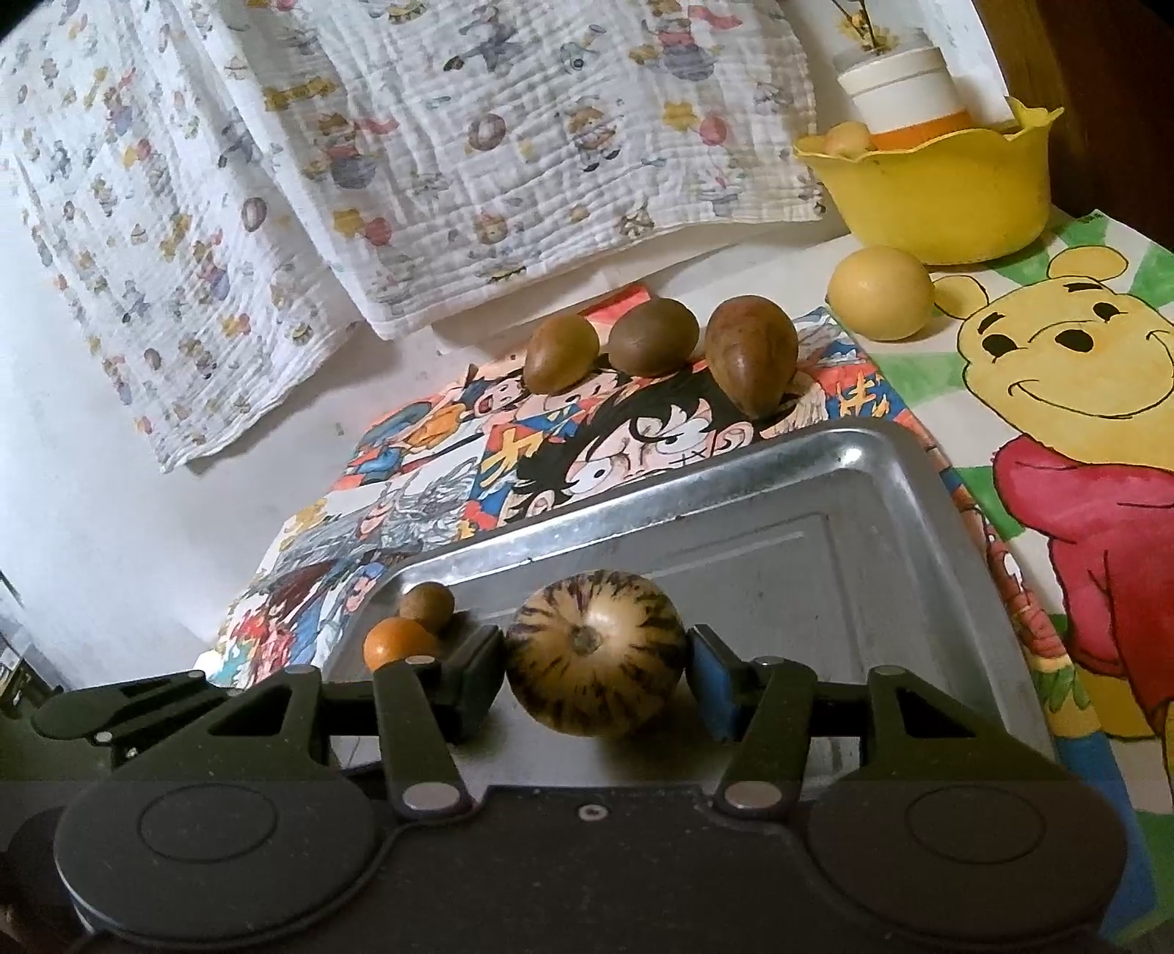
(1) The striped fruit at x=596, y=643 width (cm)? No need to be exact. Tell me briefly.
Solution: 4 centimeters or so.
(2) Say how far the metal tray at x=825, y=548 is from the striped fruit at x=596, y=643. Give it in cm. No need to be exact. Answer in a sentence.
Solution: It comes to 10 centimeters.
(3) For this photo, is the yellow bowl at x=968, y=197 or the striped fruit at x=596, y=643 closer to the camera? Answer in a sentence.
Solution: The nearer one is the striped fruit.
